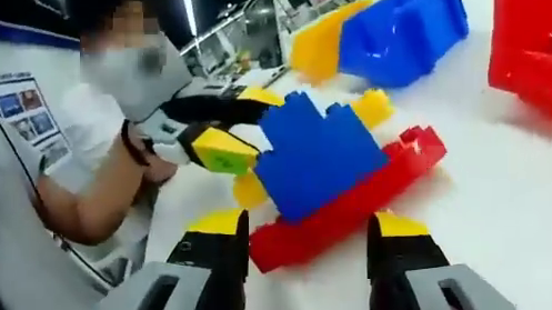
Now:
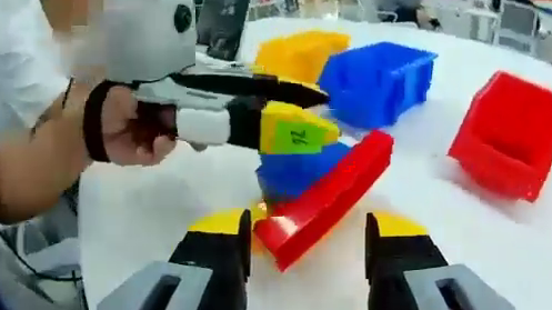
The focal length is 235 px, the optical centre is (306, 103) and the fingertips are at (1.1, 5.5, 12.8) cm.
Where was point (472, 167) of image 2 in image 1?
[527, 92]
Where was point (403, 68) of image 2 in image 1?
[412, 2]
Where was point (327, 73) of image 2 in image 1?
[344, 42]
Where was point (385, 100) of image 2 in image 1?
[411, 47]
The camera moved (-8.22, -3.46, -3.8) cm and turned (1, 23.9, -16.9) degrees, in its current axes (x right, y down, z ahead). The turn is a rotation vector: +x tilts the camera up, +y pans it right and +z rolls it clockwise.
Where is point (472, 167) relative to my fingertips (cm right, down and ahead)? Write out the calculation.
Match in image 1: (527, 92)
Lens distortion: noticeable, but triangulation still works here
Corrected for the turn = (527, 92) rotated by (-1, -23.9, 16.9) degrees = (385, 136)
Disparity in x = 385 - 472 = -87 px
Pixels from centre = 385 - 306 = 79 px
Depth = (focal length * move right - pixels from centre * move ahead) / disparity = (235 * (-8.22) - 79 * (-3.8)) / (-87) = (-1931.7 - (-300.2)) / (-87) = -1631.5 / (-87) = 18.8 cm
Right of the camera: about 16.8 cm
Down from the camera: about 6.4 cm
From the fingertips = (right, down, depth) - fingertips = (16.8, 6.4, 18.8) - (1.1, 5.5, 12.8) = (15.7, 0.9, 6.0) cm
If I closed now, would that point be between the fingertips? no
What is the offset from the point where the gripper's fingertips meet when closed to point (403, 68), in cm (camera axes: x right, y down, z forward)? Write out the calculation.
Match in image 1: (412, 2)
Lens distortion: too large to triangulate
Depth: about 27.3 cm
Right of the camera: about 12.0 cm
Down from the camera: about -4.4 cm
From the fingertips = (right, down, depth) - fingertips = (12.0, -4.4, 27.3) - (1.1, 5.5, 12.8) = (10.9, -9.9, 14.5) cm
If I closed now, would that point be between the fingertips? no
